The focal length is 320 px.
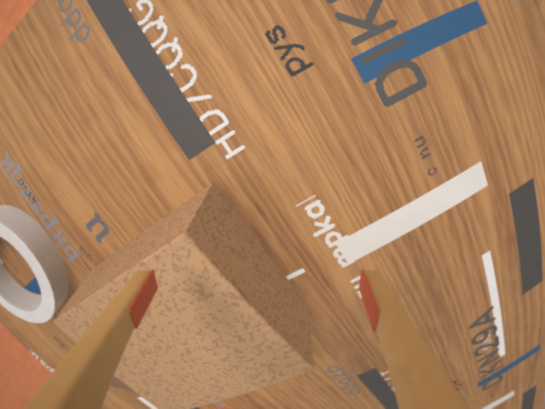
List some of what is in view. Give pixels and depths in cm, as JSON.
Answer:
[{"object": "box", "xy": [200, 309], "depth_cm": 14.5}]

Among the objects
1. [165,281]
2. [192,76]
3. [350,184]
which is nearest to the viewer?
[165,281]

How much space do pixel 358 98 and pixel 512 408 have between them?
51.8cm

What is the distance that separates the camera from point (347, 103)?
0.536 feet

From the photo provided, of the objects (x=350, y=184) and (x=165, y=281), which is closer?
(x=165, y=281)

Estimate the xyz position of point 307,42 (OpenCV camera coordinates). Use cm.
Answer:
(1.8, -8.5, 15.1)

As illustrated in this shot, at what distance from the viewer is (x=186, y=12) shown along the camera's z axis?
0.145 metres

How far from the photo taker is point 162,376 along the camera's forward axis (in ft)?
0.561

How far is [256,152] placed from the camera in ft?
0.577

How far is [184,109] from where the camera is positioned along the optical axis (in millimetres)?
167

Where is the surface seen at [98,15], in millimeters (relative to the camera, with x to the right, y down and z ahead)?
(-103, -109, 143)

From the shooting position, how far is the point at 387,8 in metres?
0.141

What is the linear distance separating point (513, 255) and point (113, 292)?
280mm

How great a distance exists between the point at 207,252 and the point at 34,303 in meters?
0.212

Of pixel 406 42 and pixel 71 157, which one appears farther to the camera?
pixel 71 157

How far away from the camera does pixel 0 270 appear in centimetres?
21.5

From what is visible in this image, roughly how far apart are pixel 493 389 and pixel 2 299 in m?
0.548

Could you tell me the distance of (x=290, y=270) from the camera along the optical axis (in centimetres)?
20.7
